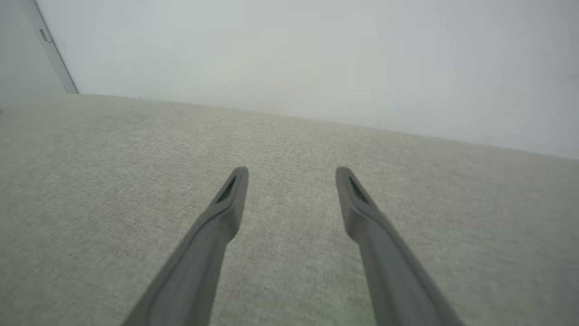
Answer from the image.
depth of the spot at pixel <56, 208> relative to the spot at pixel <517, 300>, how much more
4.7 centimeters
depth of the spot at pixel <138, 73> relative to the spot at pixel <123, 246>, how much more
45.0 centimeters
depth of the spot at pixel <439, 29> relative to the spot at pixel <54, 279>, how much more
23.2 centimeters
Between the spot at pixel <439, 29> and the spot at pixel <517, 300>, how far is it?
38.9 centimeters
Camera distance of the spot at pixel <254, 235>?
13.7 centimeters
How much is the distance from the spot at pixel <56, 208> to the spot at pixel <123, 246>?
7.5 centimeters
Let me check the distance from the spot at pixel <54, 279> to the spot at pixel <254, 235>.
11.0 centimeters
